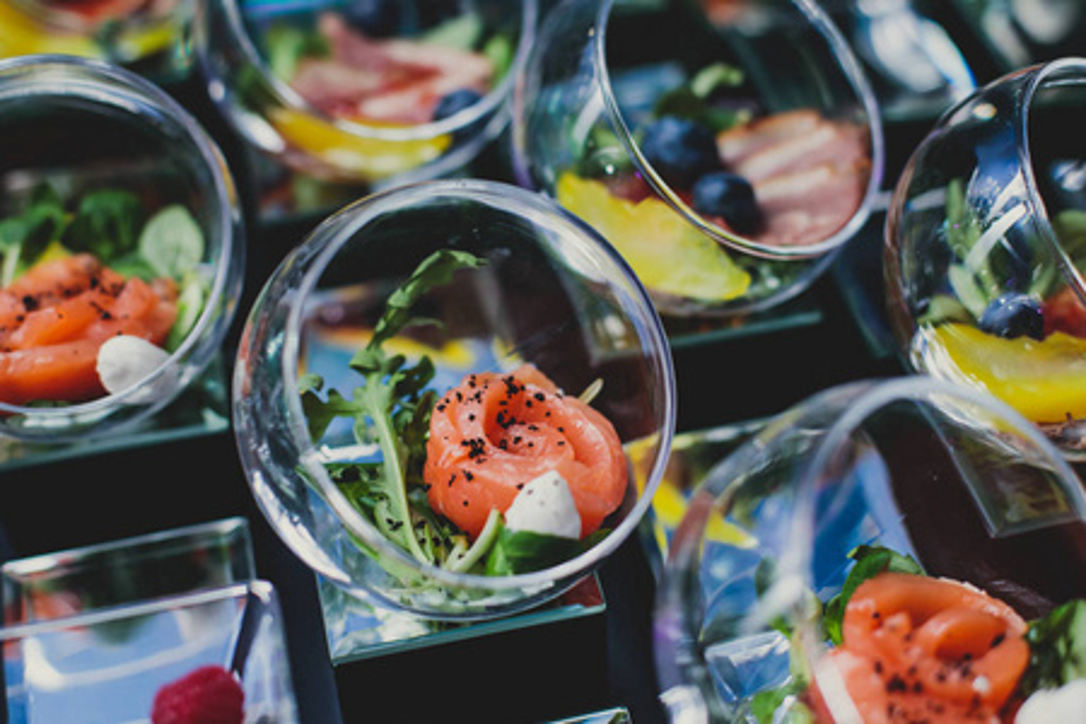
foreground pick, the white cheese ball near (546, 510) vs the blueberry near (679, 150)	The white cheese ball.
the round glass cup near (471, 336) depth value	0.416 m.
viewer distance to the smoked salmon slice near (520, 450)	0.385 m.
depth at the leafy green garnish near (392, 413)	0.398 m.
